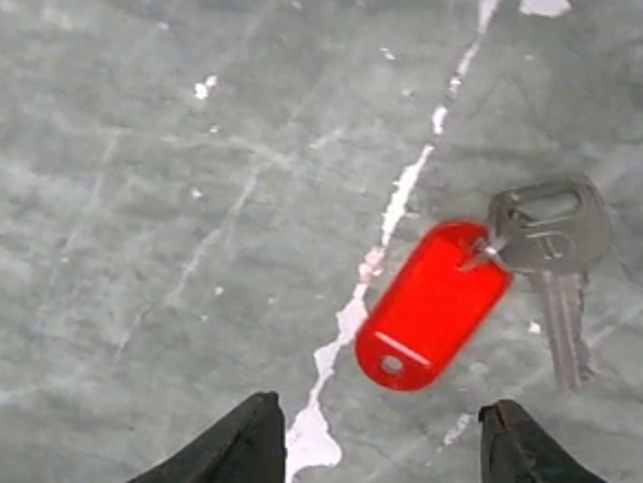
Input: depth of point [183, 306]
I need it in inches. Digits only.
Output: 8.7
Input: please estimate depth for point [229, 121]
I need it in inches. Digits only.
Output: 7.7
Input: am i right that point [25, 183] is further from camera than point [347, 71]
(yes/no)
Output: yes
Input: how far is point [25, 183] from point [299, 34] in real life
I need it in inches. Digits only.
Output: 3.2
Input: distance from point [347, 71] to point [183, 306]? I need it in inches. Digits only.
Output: 3.0
